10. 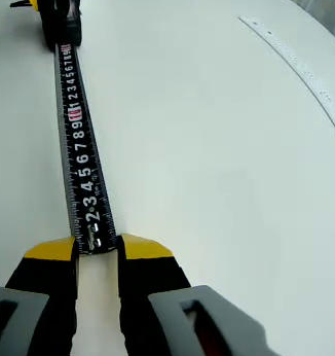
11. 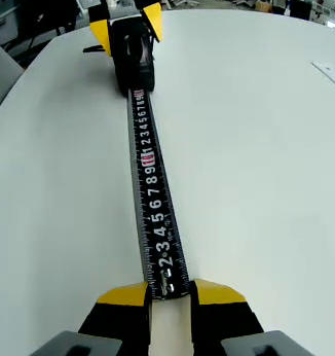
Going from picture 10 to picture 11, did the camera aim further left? Yes
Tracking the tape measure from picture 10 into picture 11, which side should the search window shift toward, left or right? Right
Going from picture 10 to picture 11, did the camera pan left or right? Left
